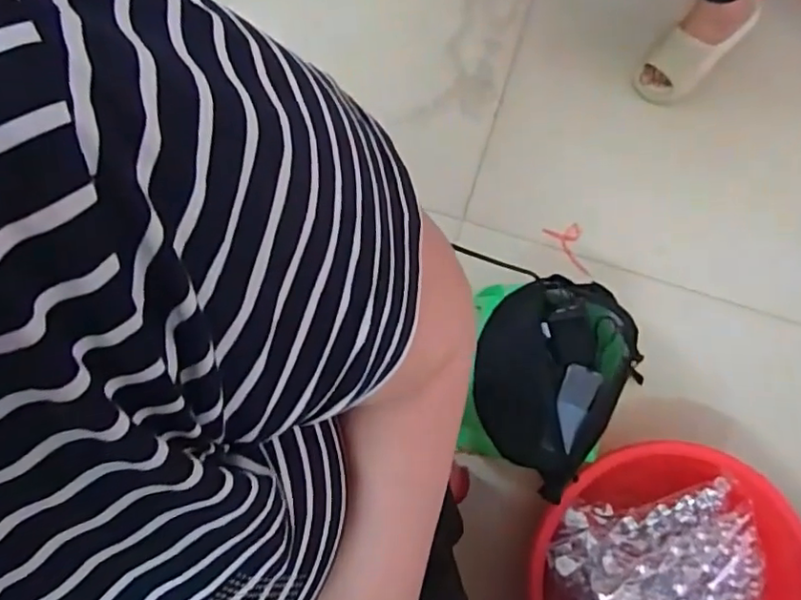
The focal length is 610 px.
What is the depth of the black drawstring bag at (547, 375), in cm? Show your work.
Edges: (606, 289), (494, 449)
Actual span ≈ 27.9 cm
Span in pixels = √((606 − 494)² + (449 − 289)²) = 195 px
Depth = focal length × actual span ÷ span in pixels = 610 × 27.9 ÷ 195 = 87.3 cm
